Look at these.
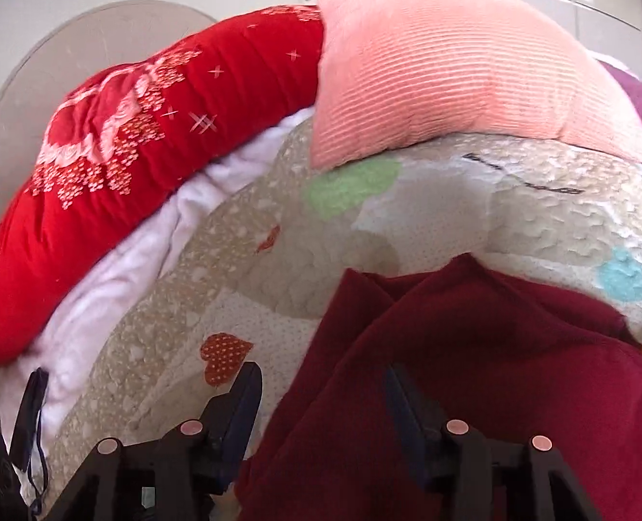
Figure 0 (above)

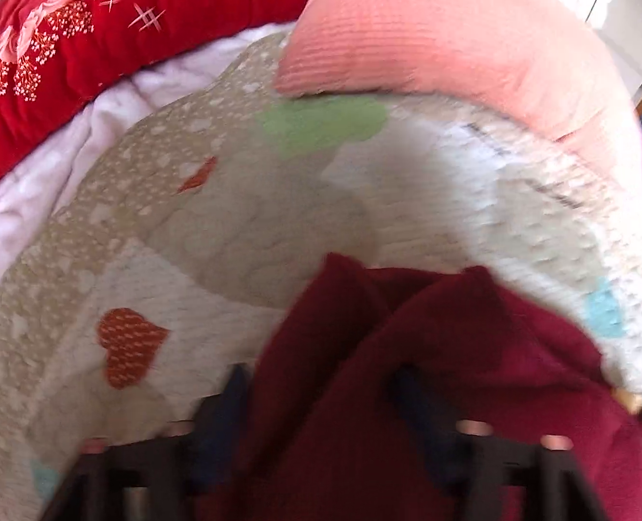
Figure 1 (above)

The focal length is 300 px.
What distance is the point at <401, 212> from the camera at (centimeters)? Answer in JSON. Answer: {"result_cm": 16}
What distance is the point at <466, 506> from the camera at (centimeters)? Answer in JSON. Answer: {"result_cm": 4}
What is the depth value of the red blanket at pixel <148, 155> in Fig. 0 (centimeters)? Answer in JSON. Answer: {"result_cm": 31}
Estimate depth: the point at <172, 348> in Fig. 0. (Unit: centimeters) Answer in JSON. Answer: {"result_cm": 22}
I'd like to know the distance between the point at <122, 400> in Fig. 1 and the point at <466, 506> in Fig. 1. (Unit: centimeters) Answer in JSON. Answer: {"result_cm": 15}
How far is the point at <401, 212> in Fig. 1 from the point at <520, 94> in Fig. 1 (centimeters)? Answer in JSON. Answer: {"result_cm": 16}
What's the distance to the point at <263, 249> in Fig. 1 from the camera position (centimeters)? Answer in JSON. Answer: {"result_cm": 15}
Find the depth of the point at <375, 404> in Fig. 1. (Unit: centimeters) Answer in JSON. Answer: {"result_cm": 10}
